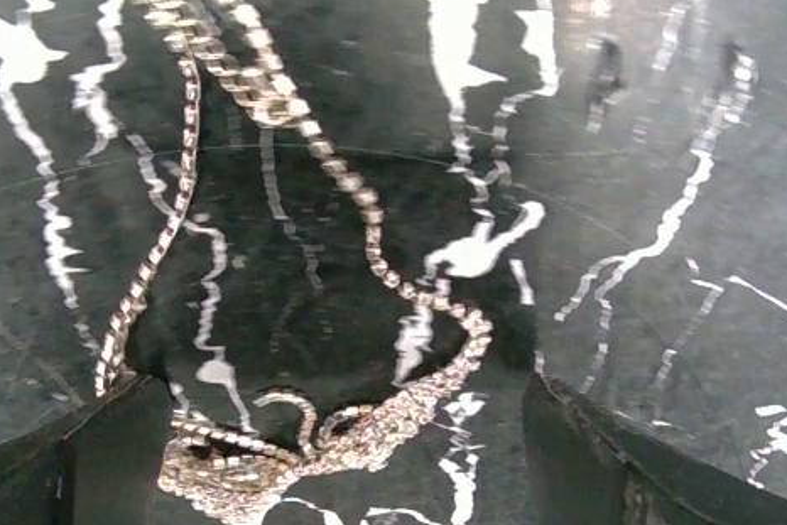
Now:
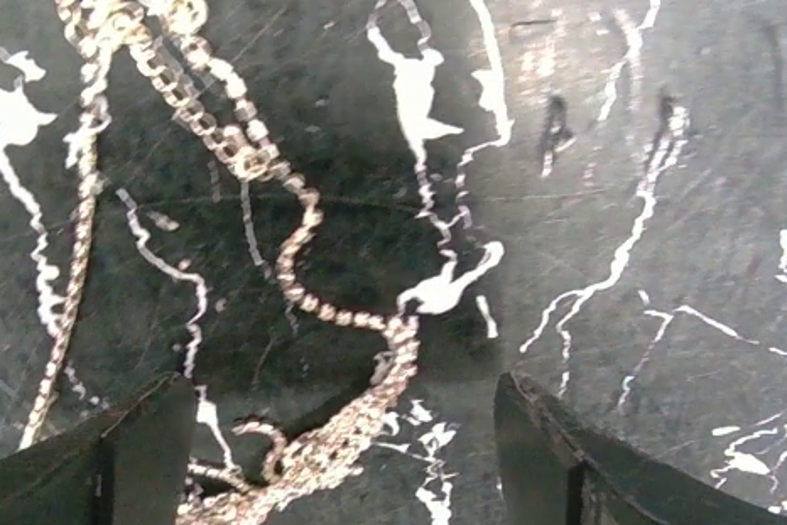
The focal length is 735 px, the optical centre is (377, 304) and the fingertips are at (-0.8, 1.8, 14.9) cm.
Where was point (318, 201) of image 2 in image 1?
[345, 153]
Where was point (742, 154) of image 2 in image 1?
out of view
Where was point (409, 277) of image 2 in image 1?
[440, 237]
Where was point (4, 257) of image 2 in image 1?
[12, 204]
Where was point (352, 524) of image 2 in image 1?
[372, 492]
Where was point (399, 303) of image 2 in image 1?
[428, 264]
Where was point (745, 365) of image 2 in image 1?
out of view
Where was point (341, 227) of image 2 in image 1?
[369, 181]
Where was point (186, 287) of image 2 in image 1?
[203, 242]
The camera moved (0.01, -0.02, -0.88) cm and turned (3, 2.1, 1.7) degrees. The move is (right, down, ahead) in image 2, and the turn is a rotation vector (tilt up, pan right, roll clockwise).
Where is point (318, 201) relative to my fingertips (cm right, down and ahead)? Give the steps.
Same point in image 1: (345, 153)
Lens distortion: small
With the camera's turn undone = (345, 153) rotated by (-3, -2.1, -1.7) degrees = (315, 194)
Parallax in y = 194 - 201 = -7 px, too small to triangulate
Depth ≈ 13.1 cm
Right of the camera = (x - centre x) * depth / focal length = (318 - 377) * 13.1 / 735 = -1.1 cm
Down from the camera = (y - centre y) * depth / focal length = (201 - 304) * 13.1 / 735 = -1.8 cm
Offset = (right, down, depth) - fingertips = (-1.1, -1.8, 13.1) - (-0.8, 1.8, 14.9) = (-0.3, -3.6, -1.8) cm
Between the fingers? no
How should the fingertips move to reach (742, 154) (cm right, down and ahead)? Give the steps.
Same point in image 1: out of view, so can't triangulate
Depth ≈ 13.6 cm
Right of the camera = (x - centre x) * depth / focal length = (742 - 377) * 13.6 / 735 = 6.8 cm
Down from the camera = (y - centre y) * depth / focal length = (154 - 304) * 13.6 / 735 = -2.8 cm
Offset = (right, down, depth) - fingertips = (6.8, -2.8, 13.6) - (-0.8, 1.8, 14.9) = (7.6, -4.6, -1.3) cm
Between the fingers? no
